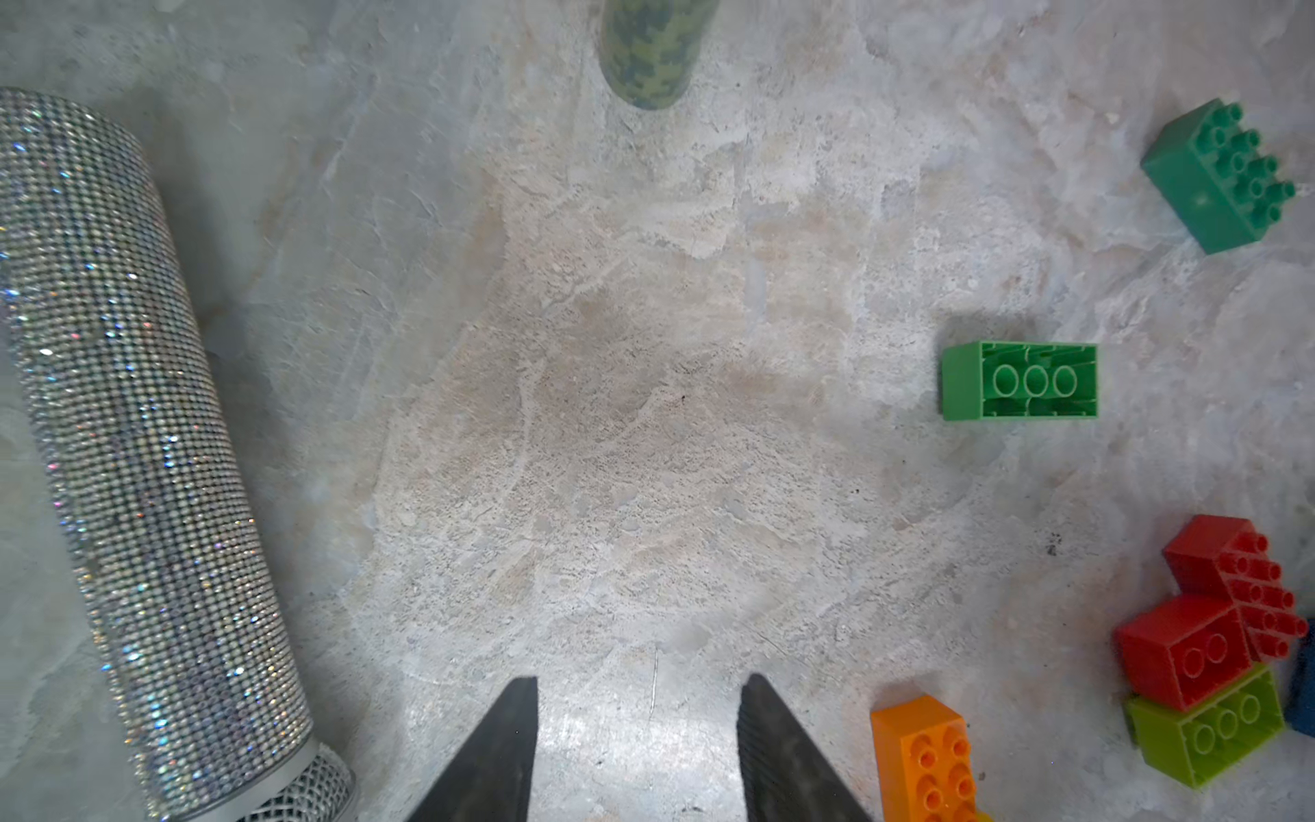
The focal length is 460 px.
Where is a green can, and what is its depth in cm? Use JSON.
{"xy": [650, 48], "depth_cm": 16.0}
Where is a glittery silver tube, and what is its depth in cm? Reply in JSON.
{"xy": [127, 427], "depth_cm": 12.4}
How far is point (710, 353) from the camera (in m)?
0.192
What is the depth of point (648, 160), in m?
0.188
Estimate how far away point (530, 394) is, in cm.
17.8
